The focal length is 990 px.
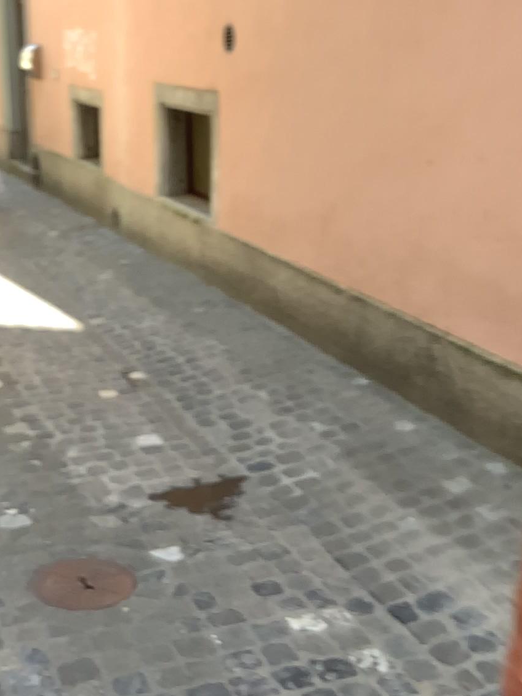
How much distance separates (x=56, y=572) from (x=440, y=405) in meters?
1.72

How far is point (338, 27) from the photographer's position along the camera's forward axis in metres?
4.35

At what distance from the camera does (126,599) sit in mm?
2779

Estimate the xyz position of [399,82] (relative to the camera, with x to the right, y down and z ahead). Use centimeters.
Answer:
(56, -107, 397)

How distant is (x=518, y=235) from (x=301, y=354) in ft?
5.18

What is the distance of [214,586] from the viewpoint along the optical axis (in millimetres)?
2880

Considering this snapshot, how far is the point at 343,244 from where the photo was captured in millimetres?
4542

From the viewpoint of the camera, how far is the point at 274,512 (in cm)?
337

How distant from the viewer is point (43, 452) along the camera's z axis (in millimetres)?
3764

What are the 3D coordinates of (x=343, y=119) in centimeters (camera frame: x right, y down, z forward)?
(37, -102, 441)

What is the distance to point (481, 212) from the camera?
3561 mm

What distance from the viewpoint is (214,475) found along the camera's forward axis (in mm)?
3627

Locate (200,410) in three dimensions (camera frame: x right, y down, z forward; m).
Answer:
(-0.25, 0.26, 4.19)

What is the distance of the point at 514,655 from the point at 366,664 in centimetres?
141

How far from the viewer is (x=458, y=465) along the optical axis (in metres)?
3.58
